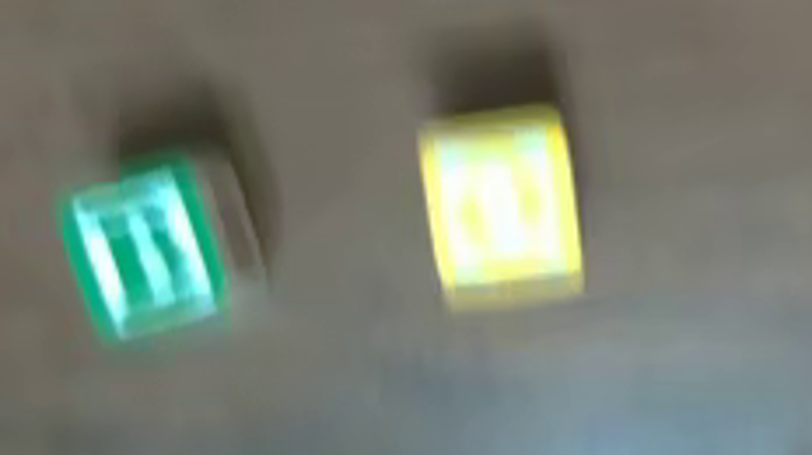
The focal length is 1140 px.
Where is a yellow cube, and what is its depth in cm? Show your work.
Pixel: (491, 155)
Endpoints: (432, 216), (571, 198)
Size in the image = √((571 - 432)² + (216 - 198)²) = 140 px
Actual size ≈ 2.8 cm
Distance = focal length · actual size / size in the image = 1140 · 2.8 / 140 = 22.8 cm
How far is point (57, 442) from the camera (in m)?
0.273
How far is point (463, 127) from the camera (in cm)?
25.8
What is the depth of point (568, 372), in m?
0.269
